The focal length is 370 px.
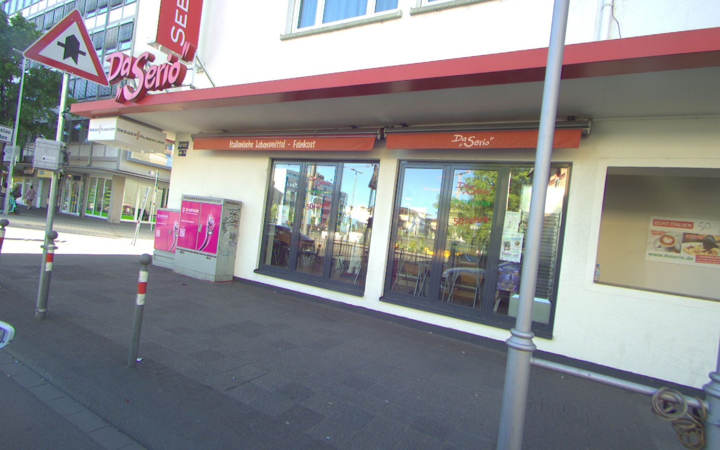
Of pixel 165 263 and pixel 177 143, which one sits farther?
pixel 177 143

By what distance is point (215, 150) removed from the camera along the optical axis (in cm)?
820

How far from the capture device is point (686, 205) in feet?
19.9

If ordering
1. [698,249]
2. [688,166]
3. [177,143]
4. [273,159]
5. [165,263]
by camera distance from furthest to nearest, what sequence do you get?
1. [177,143]
2. [165,263]
3. [273,159]
4. [698,249]
5. [688,166]

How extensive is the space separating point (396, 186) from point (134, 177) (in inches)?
912

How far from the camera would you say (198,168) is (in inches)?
355

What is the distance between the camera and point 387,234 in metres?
6.44

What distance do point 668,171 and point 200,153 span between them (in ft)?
29.6

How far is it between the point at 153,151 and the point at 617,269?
34.1 feet

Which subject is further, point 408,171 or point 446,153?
point 408,171

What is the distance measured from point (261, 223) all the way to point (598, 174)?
240 inches

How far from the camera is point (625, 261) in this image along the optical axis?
6420 mm

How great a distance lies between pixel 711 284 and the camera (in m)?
5.85

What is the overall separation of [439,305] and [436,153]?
238cm

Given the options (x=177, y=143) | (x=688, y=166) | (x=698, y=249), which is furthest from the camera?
(x=177, y=143)

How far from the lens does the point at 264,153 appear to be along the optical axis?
26.1 feet

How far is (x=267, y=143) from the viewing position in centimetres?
745

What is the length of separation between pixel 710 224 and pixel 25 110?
97.5 ft

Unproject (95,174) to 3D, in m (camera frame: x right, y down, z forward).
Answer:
(-18.28, -3.99, 25.44)

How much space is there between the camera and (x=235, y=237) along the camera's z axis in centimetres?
809

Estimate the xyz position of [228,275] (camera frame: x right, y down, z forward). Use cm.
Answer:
(-291, 85, 805)

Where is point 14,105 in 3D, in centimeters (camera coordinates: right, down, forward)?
(-2310, -830, 2464)

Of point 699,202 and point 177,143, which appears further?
point 177,143
